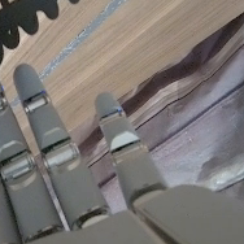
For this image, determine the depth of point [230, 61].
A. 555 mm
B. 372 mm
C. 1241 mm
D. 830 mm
A
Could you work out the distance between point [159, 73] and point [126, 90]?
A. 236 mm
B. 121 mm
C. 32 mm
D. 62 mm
D
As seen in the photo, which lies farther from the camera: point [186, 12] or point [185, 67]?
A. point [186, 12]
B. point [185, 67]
B
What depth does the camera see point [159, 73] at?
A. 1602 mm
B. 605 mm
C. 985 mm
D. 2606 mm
B
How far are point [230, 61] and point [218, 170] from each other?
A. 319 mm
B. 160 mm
B
